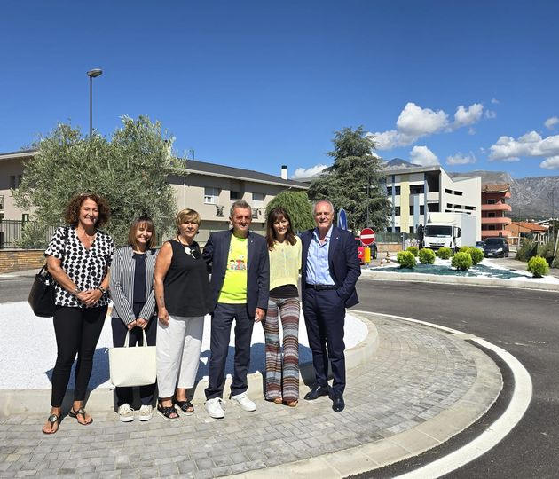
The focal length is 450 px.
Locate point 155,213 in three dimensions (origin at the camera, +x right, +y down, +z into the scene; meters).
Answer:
(-4.68, -0.99, 17.02)

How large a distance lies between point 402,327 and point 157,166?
12.0 meters

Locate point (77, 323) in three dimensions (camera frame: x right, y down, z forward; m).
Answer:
(-1.62, 0.67, 3.62)

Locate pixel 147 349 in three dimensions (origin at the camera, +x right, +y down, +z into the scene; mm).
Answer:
(-1112, 924, 3797)

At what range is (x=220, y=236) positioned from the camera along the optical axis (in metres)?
4.14

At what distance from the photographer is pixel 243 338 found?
4.21 m

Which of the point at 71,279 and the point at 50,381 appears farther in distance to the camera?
the point at 50,381

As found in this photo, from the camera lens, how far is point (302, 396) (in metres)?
4.45

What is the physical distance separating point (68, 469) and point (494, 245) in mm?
36380

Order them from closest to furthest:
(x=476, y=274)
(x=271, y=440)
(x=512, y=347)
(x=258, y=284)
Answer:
(x=271, y=440), (x=258, y=284), (x=512, y=347), (x=476, y=274)

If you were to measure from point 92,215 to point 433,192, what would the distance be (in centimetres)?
6447

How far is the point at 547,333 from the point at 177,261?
269 inches

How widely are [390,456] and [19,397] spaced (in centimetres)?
314

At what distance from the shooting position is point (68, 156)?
16.2 meters

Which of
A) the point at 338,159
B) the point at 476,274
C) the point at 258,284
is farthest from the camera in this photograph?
the point at 338,159

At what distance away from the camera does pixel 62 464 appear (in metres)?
3.02

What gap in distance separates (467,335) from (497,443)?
4.34m

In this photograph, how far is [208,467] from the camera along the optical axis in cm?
302

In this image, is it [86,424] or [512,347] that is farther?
[512,347]

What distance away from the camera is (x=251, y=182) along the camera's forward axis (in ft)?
130

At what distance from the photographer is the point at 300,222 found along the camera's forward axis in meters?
22.3

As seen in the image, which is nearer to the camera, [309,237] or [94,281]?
[94,281]

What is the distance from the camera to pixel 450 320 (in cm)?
909
